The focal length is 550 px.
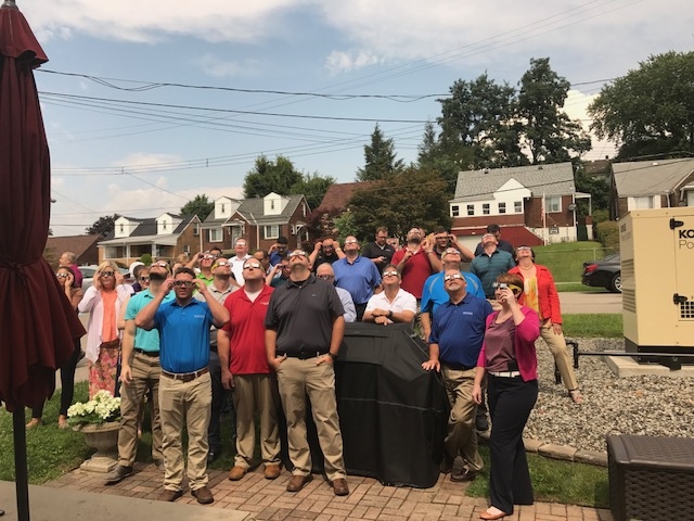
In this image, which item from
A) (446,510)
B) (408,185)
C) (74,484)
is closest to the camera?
(446,510)

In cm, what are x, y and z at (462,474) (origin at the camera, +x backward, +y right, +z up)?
(-466, 97, -180)

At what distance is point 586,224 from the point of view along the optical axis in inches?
1934

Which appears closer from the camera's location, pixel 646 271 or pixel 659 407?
pixel 659 407

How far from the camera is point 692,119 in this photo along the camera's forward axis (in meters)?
56.8

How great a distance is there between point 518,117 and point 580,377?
70795 millimetres

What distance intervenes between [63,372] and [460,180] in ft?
161

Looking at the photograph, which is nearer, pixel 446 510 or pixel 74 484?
pixel 446 510

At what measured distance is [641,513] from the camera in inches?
135

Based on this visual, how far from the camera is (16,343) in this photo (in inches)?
117

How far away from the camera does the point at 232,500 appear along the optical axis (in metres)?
4.45

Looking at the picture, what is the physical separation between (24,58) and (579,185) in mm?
62787

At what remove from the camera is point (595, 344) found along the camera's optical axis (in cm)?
981

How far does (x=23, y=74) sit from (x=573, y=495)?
4.61 metres

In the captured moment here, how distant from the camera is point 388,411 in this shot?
15.1 feet

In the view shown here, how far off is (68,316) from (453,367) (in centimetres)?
293

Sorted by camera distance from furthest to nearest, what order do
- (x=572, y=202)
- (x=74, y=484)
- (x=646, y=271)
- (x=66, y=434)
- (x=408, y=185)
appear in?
(x=572, y=202) > (x=408, y=185) > (x=646, y=271) > (x=66, y=434) > (x=74, y=484)

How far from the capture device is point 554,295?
21.2 ft

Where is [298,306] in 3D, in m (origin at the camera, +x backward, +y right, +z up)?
(-4.73, -0.41, -0.39)

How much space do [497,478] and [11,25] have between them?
417 cm

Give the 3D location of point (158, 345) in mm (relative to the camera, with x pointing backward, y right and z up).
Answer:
(-5164, -1757, -795)

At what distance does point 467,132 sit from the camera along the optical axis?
7700cm
